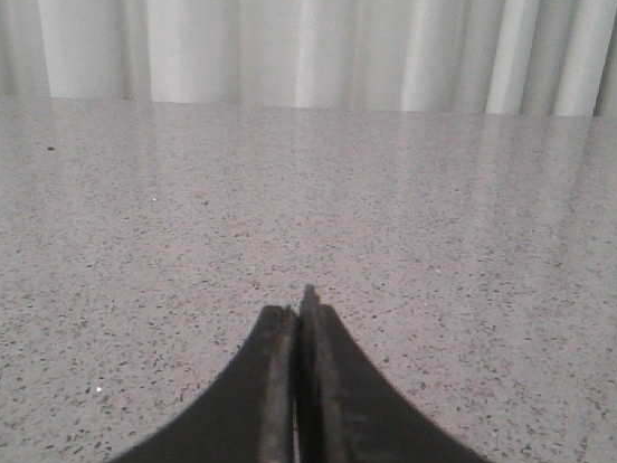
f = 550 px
> camera to pixel x=341, y=423 distance pls
I need it in mm.
Looking through the camera, pixel x=341, y=423 is about 74mm away.
> Not the pixel distance, the real one: how far is pixel x=298, y=107 from pixel x=243, y=55? I need it in mm.
Pixel x=298, y=107 and pixel x=243, y=55 are 97mm apart.
> Tell me the distance from the camera to pixel x=243, y=55. I need it in mm.
The distance between the lens and pixel x=243, y=55 is 691mm.
> Can you measure pixel x=556, y=30 to pixel x=51, y=159? I need it in mm.
The vector from pixel x=556, y=30 to pixel x=51, y=159 has a length of 590mm.
> What depth would a depth sensor at the camera report for pixel x=298, y=107? I need it in mm.
The depth at pixel x=298, y=107 is 692mm.
> Distance of pixel x=244, y=161 from the lens? I need it in mm.
Seen from the camera, pixel x=244, y=161 lies at a depth of 486mm.
